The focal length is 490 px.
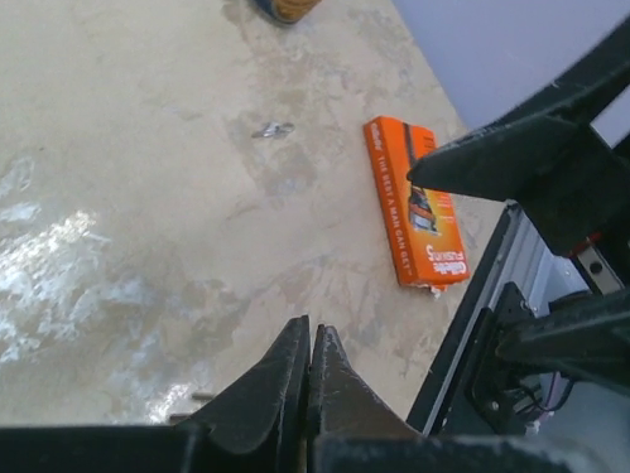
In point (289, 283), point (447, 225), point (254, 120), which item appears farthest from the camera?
point (447, 225)

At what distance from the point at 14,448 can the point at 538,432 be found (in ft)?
2.113

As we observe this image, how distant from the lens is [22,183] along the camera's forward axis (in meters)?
0.281

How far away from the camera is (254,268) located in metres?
0.370

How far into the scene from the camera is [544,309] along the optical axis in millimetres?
683

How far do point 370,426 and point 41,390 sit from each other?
0.787 ft

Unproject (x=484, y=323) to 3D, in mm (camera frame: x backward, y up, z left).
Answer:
(-561, -102, -198)

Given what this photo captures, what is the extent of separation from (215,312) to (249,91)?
0.638ft

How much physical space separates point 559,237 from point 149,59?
301mm

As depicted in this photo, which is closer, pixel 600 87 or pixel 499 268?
pixel 600 87

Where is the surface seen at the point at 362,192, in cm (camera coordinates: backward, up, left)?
(-48.8, 4.3, -4.8)

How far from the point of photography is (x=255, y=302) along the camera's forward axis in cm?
36.2

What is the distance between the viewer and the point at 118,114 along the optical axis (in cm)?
33.4

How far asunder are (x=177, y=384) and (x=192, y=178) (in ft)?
0.468

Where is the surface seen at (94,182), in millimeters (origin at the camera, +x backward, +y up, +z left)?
(-308, 33, 135)

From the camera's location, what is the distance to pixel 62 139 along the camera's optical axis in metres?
0.303

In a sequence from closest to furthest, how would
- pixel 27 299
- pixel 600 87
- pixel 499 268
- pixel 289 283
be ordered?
pixel 600 87 < pixel 27 299 < pixel 289 283 < pixel 499 268

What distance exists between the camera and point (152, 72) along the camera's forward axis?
362 millimetres

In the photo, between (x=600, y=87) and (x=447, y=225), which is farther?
(x=447, y=225)

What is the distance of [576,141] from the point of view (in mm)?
223

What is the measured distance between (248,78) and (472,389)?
0.371 metres

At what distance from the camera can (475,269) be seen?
0.595 meters

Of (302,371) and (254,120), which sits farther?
(254,120)
